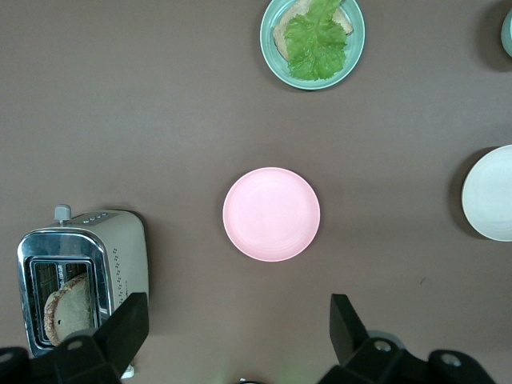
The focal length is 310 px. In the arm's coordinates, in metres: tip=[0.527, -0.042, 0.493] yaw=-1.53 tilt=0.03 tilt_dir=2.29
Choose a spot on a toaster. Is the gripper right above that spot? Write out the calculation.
Toaster: at (100, 244)
Going straight down, the gripper lands at: (260, 199)
Offset right in the picture ≈ -0.255 m
Offset up in the picture ≈ -0.048 m
Picture right, in the arm's axes = (cos(yaw), sin(yaw)) = (cos(-1.53), sin(-1.53)) = (0.041, -0.999)
Picture up, in the arm's axes = (-sin(yaw), cos(yaw)) = (0.999, 0.041)
Move = offset right * picture right + offset up * picture up = -0.255 * (0.041, -0.999) + (-0.048) * (0.999, 0.041) = (-0.058, 0.253) m
Target = tip + move = (0.527, -0.042) + (-0.058, 0.253) = (0.469, 0.211) m
Length of the move = sqrt((-0.058)^2 + 0.253^2) = 0.260 m
Lined up (within 0.02 m)? 0.260 >= 0.02, so no
